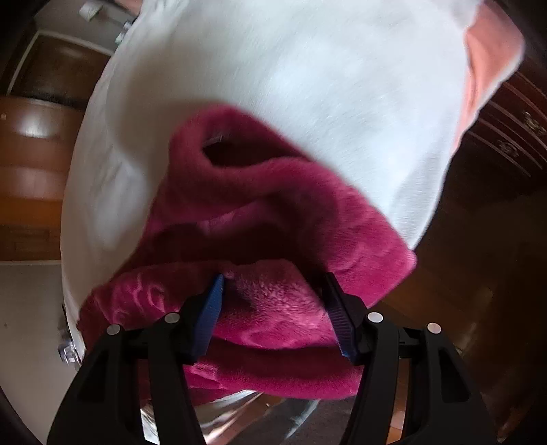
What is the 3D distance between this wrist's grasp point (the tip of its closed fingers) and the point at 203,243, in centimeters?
5.5

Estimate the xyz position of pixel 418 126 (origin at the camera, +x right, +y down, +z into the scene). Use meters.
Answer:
(0.110, -0.073, 0.119)

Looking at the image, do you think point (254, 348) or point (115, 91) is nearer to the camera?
point (254, 348)

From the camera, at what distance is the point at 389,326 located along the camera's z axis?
0.221 ft

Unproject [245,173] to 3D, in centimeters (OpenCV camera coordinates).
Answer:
(-1.3, -2.5, 10.2)

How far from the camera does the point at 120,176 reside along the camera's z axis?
0.755 ft

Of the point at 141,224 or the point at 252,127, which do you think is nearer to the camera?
the point at 252,127

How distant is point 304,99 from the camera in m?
0.107

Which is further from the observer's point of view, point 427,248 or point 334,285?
point 427,248

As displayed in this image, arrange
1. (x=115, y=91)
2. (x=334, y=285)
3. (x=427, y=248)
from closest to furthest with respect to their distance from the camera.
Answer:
(x=334, y=285)
(x=115, y=91)
(x=427, y=248)

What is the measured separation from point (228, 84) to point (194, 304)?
0.131 m

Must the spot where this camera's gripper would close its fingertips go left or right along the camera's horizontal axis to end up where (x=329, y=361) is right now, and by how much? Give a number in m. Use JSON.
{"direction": "right", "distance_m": 0.034}

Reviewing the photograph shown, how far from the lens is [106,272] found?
262 mm

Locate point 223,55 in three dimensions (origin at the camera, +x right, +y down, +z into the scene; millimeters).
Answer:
(-34, -113, 107)

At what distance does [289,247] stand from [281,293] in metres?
0.031

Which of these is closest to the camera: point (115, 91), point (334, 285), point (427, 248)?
point (334, 285)

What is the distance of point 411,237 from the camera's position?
139 mm

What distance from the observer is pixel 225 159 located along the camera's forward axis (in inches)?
4.98

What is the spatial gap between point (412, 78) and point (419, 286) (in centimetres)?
76.5

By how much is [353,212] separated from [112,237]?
312mm

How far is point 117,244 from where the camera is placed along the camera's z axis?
0.240m

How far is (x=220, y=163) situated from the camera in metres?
0.128

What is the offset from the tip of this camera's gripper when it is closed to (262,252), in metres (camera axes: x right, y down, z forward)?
(-0.008, -0.019, 0.001)

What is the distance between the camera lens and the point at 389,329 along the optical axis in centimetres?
6.5

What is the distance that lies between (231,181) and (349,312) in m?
0.082

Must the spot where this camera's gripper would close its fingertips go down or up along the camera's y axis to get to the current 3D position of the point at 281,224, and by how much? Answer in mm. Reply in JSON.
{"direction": "up", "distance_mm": 36}
